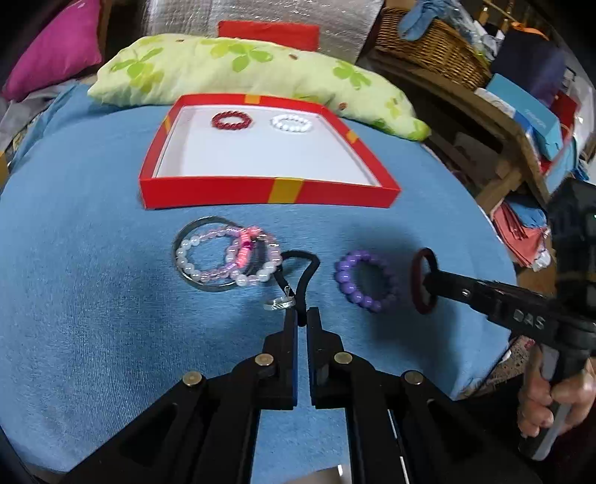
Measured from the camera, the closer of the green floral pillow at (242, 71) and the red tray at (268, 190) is the red tray.
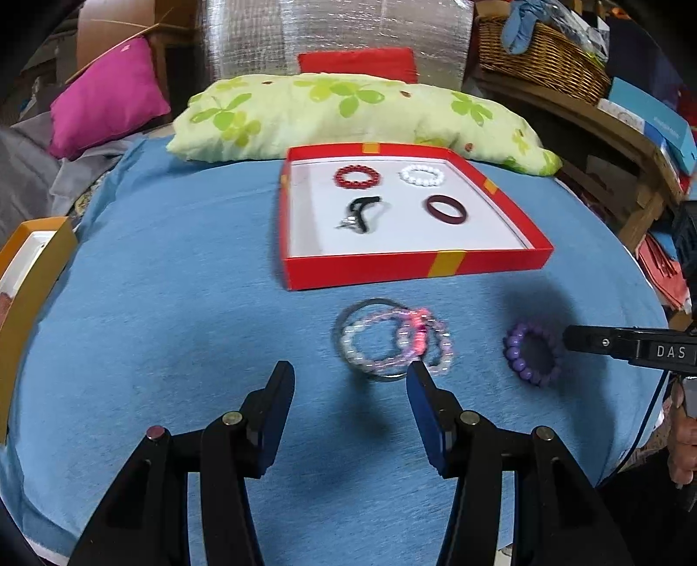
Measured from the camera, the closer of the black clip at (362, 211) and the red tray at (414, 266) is the red tray.
